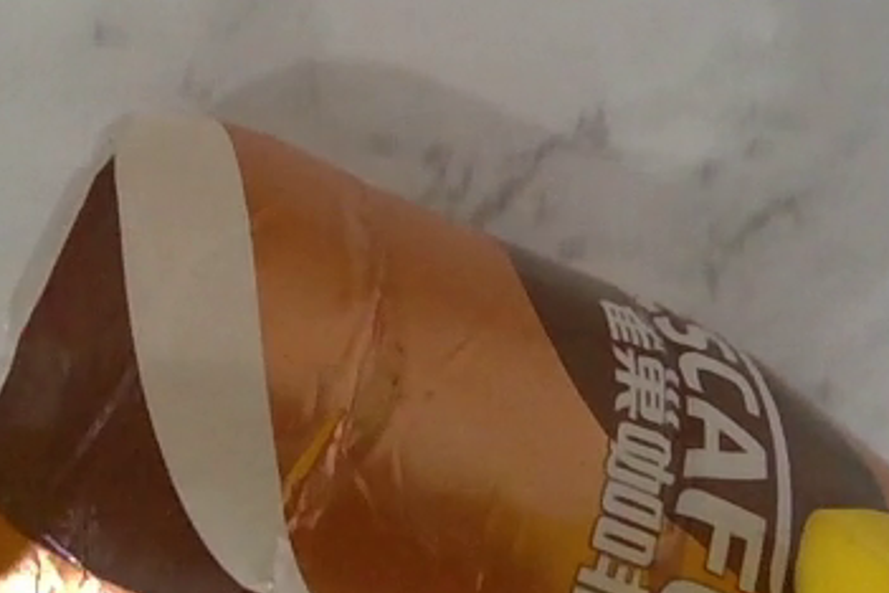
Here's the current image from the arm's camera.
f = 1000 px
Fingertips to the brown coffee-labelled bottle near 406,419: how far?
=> 0.6 inches
